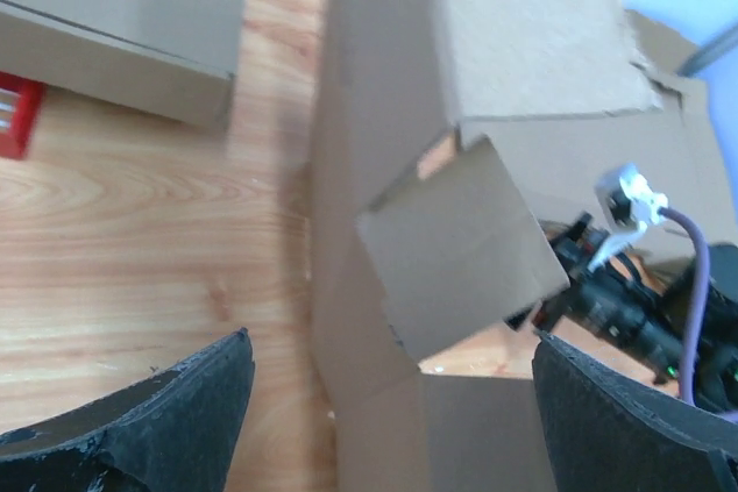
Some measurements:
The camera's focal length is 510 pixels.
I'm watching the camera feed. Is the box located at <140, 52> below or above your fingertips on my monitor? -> above
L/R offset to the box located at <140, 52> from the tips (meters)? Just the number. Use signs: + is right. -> -0.156
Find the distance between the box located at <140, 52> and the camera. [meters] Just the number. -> 0.303
